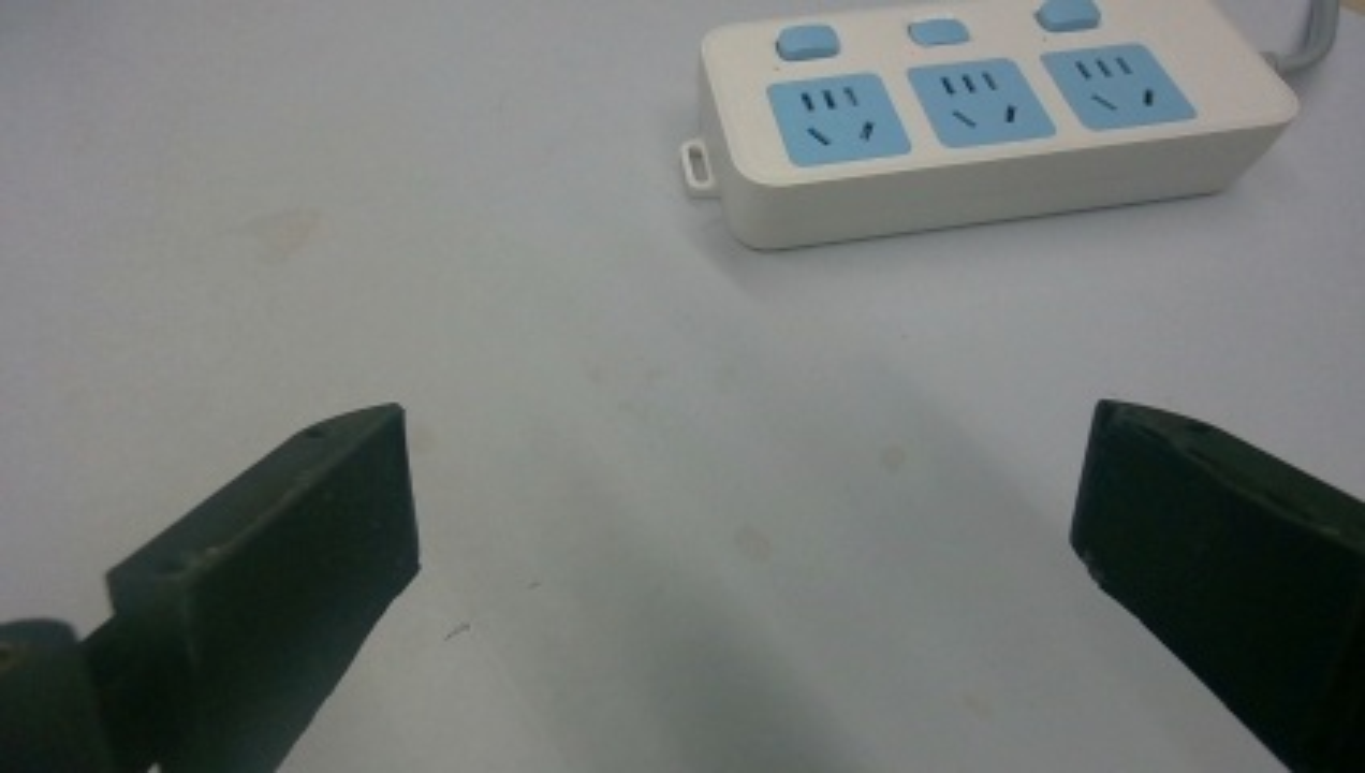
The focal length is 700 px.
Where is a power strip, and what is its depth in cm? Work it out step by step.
Pixel: (935, 114)
Edges: (683, 145), (1274, 74)
Size in pixels = sqrt((1274 - 683)**2 + (145 - 74)**2) = 595 px
Real size ~ 17.5 cm
Distance from the camera = focal length * real size / size in pixels = 700 * 17.5 / 595 = 20.6 cm
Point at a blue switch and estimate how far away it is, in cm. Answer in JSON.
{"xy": [809, 40], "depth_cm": 20.9}
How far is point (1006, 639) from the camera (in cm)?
15.6
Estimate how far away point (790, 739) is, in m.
0.147
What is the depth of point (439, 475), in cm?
17.6
